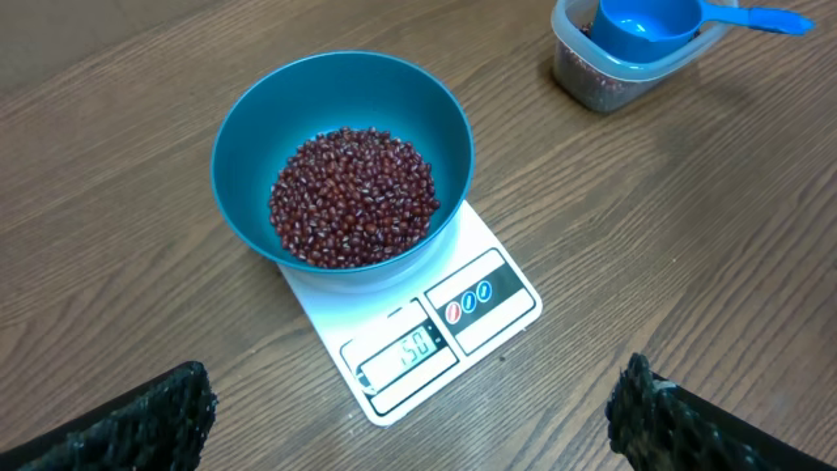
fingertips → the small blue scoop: 14.7 inches.
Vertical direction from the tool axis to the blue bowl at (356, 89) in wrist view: Up.
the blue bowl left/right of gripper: Left.
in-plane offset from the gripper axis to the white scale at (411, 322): 0.2 inches left, 4.7 inches down.
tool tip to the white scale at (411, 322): 8.5 inches.
